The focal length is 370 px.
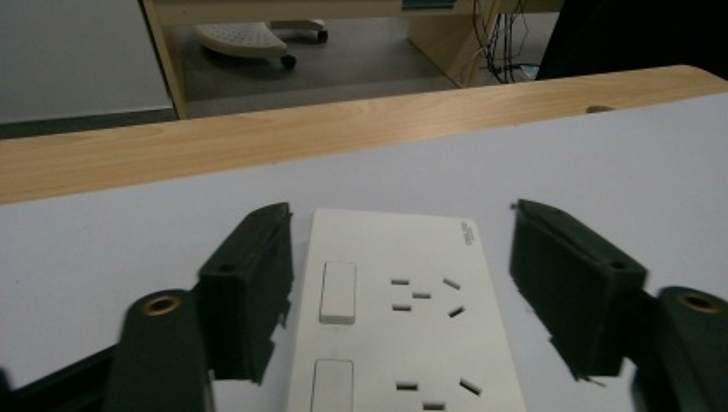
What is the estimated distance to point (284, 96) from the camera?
1481mm

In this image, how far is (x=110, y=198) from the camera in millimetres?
209

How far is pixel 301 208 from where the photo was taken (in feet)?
0.719

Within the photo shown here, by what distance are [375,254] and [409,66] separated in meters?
1.789

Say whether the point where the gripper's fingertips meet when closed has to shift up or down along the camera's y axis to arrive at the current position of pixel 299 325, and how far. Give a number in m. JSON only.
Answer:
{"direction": "down", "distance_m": 0.040}

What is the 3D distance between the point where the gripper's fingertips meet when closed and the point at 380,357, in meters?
0.056

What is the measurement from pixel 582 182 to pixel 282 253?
0.249 metres

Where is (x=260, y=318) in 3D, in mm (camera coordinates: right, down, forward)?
(-21, 23, 77)

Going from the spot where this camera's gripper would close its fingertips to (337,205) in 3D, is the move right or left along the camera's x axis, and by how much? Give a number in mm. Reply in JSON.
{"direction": "left", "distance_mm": 26}

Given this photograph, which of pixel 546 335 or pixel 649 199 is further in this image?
pixel 649 199

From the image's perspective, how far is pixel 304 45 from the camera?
1.842 meters

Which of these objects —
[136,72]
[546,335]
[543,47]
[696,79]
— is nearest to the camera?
[546,335]

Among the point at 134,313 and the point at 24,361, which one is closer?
the point at 134,313

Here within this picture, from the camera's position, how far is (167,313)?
0.210 ft

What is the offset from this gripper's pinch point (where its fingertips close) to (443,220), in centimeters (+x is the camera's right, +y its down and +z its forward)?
(3.1, 0.1, 7.8)

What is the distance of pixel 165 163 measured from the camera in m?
0.263

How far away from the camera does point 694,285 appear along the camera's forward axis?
208 mm

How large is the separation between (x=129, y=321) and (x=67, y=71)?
1.325 meters

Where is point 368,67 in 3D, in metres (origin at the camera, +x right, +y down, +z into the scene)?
(0.027, -0.647, 1.746)

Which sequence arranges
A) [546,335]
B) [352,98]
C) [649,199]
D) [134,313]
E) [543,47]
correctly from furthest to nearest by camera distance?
1. [543,47]
2. [352,98]
3. [649,199]
4. [546,335]
5. [134,313]

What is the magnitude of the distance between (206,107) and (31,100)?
0.494 m

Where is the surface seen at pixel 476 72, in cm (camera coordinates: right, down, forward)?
(50.3, -58.4, 163.5)

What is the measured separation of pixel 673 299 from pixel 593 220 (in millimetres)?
198

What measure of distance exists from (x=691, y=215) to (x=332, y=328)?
0.861 ft

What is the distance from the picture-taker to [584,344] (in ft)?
0.243

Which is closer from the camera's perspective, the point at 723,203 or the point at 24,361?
the point at 24,361

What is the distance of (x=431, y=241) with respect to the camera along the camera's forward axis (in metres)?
0.180
